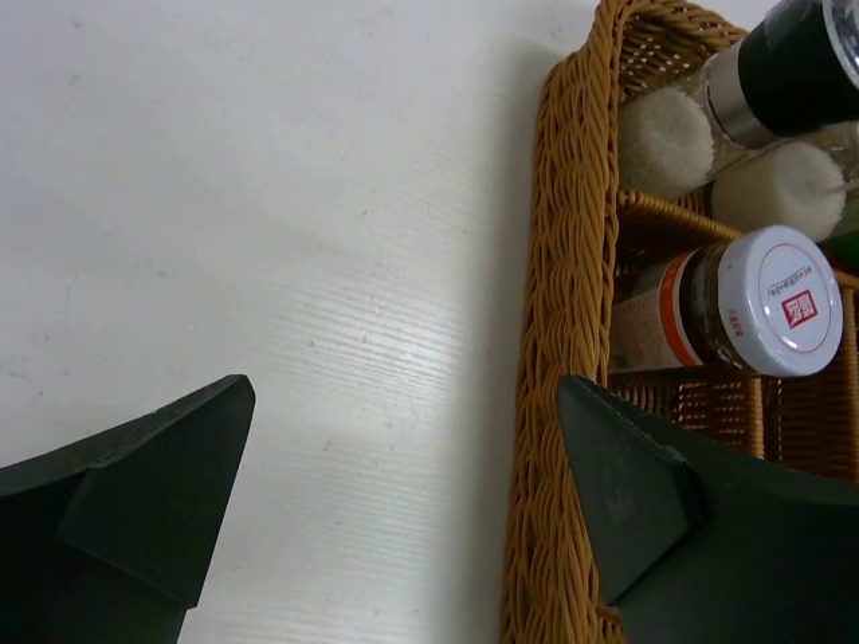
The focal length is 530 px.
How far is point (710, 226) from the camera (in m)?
0.256
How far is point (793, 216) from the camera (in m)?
0.294
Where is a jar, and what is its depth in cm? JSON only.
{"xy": [749, 305], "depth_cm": 19.6}
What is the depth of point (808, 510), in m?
0.053
